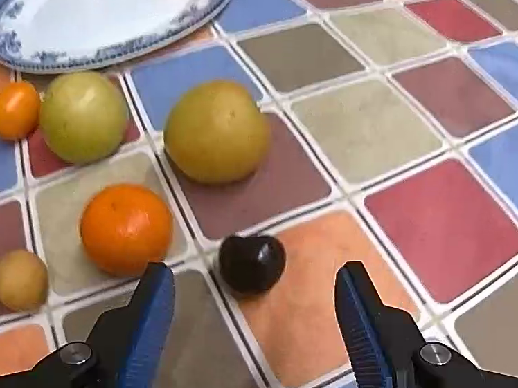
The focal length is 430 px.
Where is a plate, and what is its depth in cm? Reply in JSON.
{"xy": [53, 23], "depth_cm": 31.6}
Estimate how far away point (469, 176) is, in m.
0.215
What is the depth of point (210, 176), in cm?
19.4
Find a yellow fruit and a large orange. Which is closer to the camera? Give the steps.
Yellow fruit: pixel (215, 133), depth ≈ 18.3 cm
Large orange: pixel (127, 220), depth ≈ 16.3 cm
Comparison: 16.3 < 18.3
Answer: large orange
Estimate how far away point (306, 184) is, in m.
0.213
